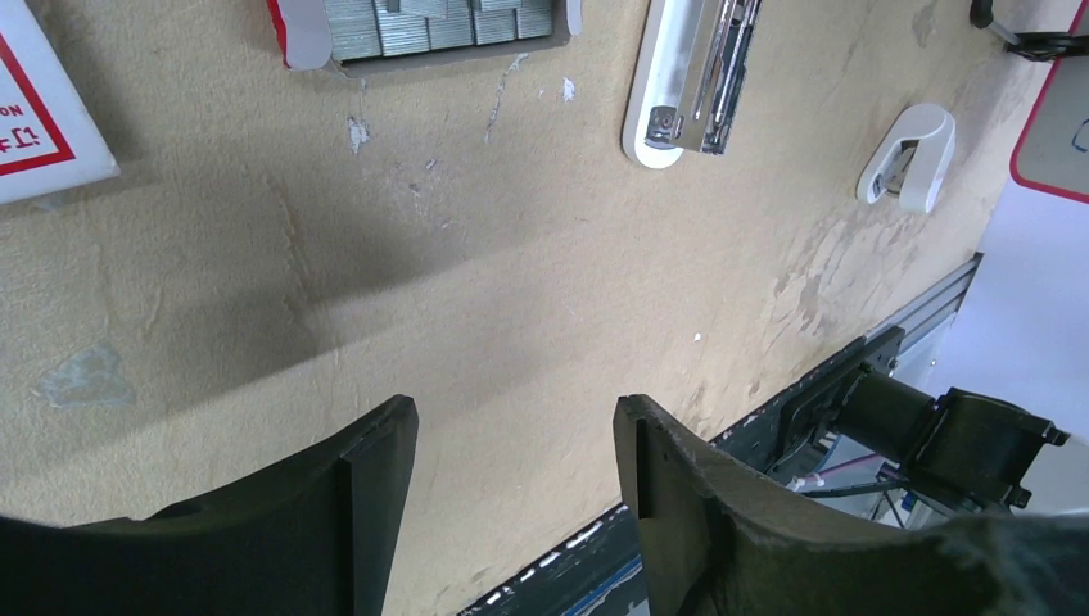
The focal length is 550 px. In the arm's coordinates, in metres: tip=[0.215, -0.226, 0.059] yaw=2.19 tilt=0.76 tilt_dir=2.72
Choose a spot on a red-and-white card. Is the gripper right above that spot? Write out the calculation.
Red-and-white card: pixel (40, 108)
Spot straight below the gripper: (431, 333)
Offset right in the picture ≈ -0.076 m
Offset up in the picture ≈ 0.078 m
Picture right, in the arm's axes = (cos(yaw), sin(yaw)) = (cos(2.19), sin(2.19)) = (-0.580, 0.814)
Picture up, in the arm's axes = (-sin(yaw), cos(yaw)) = (-0.814, -0.580)
Move = offset right × picture right + offset up × picture up = -0.076 × (-0.580, 0.814) + 0.078 × (-0.814, -0.580) = (-0.019, -0.107) m
Target = tip + move = (0.215, -0.226) + (-0.019, -0.107) = (0.196, -0.333) m
Distance to move = √((-0.019)² + (-0.107)²) = 0.109 m
Lined up (within 0.02 m)? 0.109 ≥ 0.02, so no
